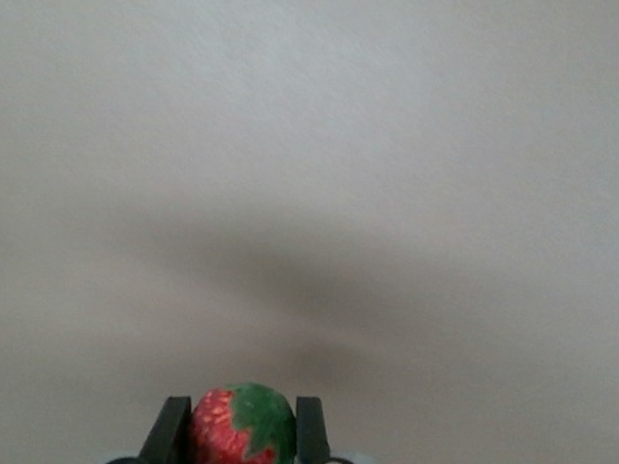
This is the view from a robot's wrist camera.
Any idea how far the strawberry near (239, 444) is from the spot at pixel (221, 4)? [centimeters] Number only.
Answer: 22.8
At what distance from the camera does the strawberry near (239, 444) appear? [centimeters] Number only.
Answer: 13.9
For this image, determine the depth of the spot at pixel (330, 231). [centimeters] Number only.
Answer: 29.8
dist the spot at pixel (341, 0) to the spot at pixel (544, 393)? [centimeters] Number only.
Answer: 24.8
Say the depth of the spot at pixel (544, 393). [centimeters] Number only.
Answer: 31.5
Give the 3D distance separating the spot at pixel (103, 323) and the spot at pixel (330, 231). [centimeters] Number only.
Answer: 14.3
